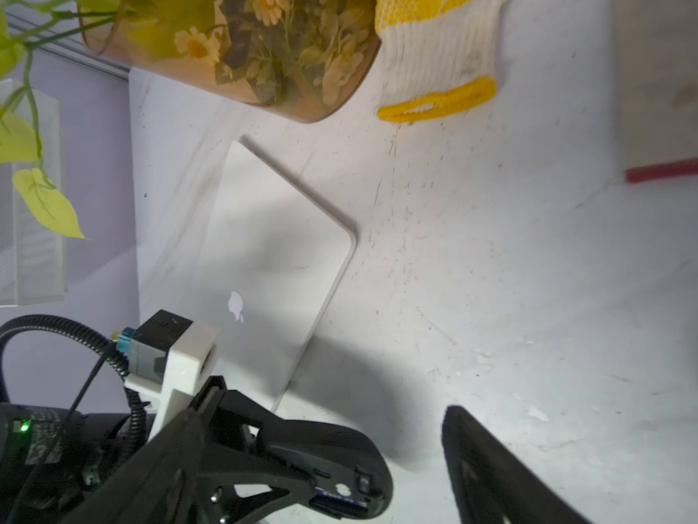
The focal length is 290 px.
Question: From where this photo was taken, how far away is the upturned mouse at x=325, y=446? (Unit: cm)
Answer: 19.0 centimeters from the camera.

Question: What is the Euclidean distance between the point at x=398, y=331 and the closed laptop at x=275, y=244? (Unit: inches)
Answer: roughly 5.8 inches

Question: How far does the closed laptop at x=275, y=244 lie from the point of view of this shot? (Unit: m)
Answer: 0.296 meters from the camera.

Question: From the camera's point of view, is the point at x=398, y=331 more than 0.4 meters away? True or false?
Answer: False

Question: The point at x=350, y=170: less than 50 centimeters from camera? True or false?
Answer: True

